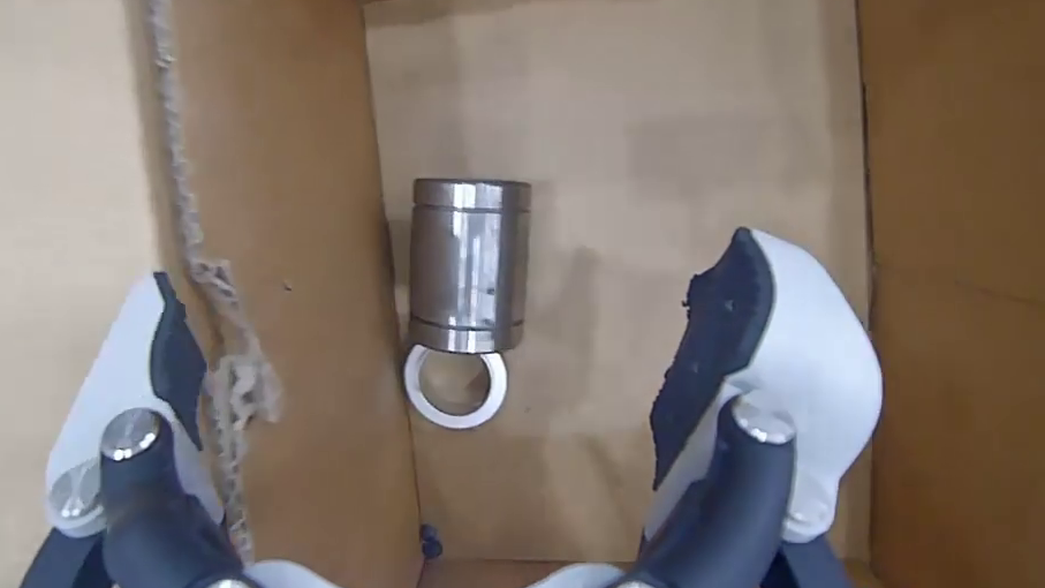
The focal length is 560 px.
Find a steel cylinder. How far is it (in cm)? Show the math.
Location: (472, 281)
Endpoints: (464, 354), (472, 180)
Size in the image = √((472 − 464)² + (354 − 180)²) = 174 px
Real size ≈ 6.9 cm
Distance = focal length × real size / size in the image = 560 × 6.9 / 174 = 22.2 cm
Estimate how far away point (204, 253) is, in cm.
13.1
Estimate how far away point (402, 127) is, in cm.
26.5
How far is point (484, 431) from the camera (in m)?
0.276
